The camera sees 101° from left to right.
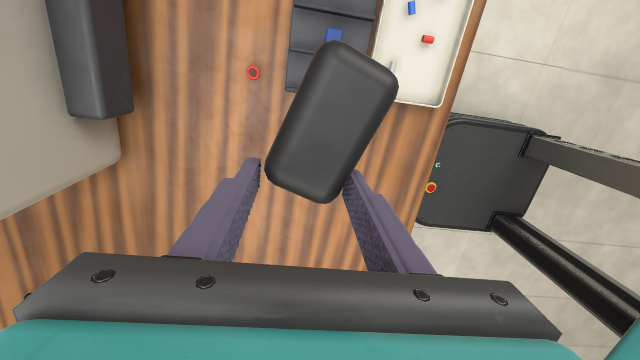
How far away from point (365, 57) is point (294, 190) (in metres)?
0.097

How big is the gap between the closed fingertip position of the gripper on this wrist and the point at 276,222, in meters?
0.322

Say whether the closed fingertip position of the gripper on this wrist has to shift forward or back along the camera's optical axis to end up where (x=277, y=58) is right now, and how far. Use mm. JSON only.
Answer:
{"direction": "forward", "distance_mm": 193}

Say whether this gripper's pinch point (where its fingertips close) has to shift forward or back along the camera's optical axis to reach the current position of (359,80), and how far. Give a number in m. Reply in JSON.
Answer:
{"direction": "back", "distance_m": 0.051}

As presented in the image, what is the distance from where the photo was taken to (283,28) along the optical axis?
0.386 meters

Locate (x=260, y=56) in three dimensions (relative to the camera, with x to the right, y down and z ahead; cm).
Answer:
(-9.0, -18.7, 39.8)

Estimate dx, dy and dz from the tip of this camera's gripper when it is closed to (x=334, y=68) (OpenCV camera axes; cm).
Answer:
(2.2, -6.3, -5.4)

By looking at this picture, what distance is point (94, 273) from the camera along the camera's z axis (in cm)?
6.5

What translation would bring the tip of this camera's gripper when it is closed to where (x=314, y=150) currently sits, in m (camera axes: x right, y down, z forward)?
(0.010, -0.017, -0.036)

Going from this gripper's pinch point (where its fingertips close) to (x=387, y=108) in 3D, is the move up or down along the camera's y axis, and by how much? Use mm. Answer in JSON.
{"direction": "up", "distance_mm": 44}

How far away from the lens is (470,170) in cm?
106.7

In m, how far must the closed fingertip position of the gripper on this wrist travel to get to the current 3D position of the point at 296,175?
0.031

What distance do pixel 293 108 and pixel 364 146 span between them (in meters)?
0.053

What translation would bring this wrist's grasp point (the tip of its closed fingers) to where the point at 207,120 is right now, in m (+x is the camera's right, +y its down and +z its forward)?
(-0.170, -0.095, 0.220)

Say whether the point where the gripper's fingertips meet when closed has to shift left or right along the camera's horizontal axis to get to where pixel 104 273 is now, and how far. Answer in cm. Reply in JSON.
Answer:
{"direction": "left", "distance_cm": 4.0}

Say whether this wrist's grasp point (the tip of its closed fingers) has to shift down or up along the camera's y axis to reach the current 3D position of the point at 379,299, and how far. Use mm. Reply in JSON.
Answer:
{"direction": "down", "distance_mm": 34}

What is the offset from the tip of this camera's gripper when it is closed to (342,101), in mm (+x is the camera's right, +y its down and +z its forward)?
(27, -46, -47)

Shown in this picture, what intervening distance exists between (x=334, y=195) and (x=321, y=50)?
94 mm

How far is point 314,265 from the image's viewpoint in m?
0.557

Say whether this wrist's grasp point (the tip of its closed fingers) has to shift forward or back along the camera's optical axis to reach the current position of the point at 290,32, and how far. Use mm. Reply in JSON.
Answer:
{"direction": "forward", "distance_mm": 176}
